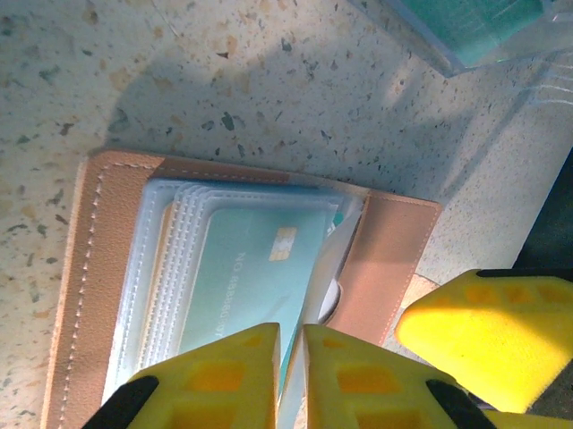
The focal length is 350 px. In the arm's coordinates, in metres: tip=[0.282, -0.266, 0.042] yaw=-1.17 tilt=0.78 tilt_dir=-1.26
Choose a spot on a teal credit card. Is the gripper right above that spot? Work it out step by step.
Teal credit card: pixel (260, 250)
Going straight down, the gripper lands at: (251, 308)
Error right in the picture ≈ 0.004 m
Error up in the picture ≈ 0.019 m
Picture right, in the arm's axes = (cos(yaw), sin(yaw)) = (cos(-1.17), sin(-1.17)) = (0.390, -0.921)
Picture up, in the arm's axes = (-sin(yaw), cos(yaw)) = (0.921, 0.390)
Move = error right * picture right + error up * picture up = 0.004 * (0.390, -0.921) + 0.019 * (0.921, 0.390) = (0.019, 0.004) m
Goal = tip + move = (0.282, -0.266) + (0.019, 0.004) = (0.301, -0.262) m
Distance to move = sqrt(0.019^2 + 0.004^2) = 0.019 m
Lined up (within 0.02 m)? 0.019 < 0.02, so yes
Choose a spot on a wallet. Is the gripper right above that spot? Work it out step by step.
Wallet: pixel (389, 240)
Going straight down, the gripper lands at: (251, 308)
Error right in the picture ≈ 0.082 m
Error up in the picture ≈ -0.017 m (measured parallel to the ground, though from here the point appears above the landing spot)
Picture right, in the arm's axes = (cos(yaw), sin(yaw)) = (cos(-1.17), sin(-1.17)) = (0.390, -0.921)
Picture up, in the arm's axes = (-sin(yaw), cos(yaw)) = (0.921, 0.390)
Move = error right * picture right + error up * picture up = 0.082 * (0.390, -0.921) + (-0.017) * (0.921, 0.390) = (0.016, -0.082) m
Goal = tip + move = (0.282, -0.266) + (0.016, -0.082) = (0.298, -0.348) m
Distance to move = sqrt(0.016^2 + (-0.082)^2) = 0.084 m
Lined up (within 0.02 m)? 0.084 >= 0.02, so no
